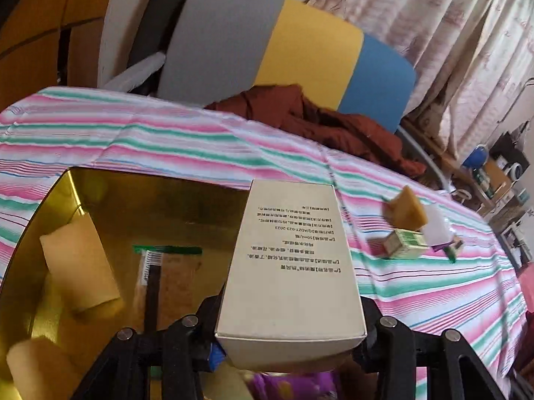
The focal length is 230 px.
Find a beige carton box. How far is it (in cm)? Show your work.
Pixel: (293, 265)
Edge pixels: (226, 282), (351, 256)
Size in pixels = sqrt((351 - 226)**2 + (282 - 256)**2) = 128 px
Real size ~ 5.0 cm
Depth = focal length * real size / size in pixels = 230 * 5.0 / 128 = 9.0 cm
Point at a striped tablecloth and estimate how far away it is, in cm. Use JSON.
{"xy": [423, 290], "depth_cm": 26.8}
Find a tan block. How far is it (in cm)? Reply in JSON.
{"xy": [405, 208], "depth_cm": 32.9}
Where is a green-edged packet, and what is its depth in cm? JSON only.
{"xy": [166, 272], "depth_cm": 15.2}
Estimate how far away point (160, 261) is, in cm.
15.6
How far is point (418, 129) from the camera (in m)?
1.193
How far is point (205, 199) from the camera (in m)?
0.195
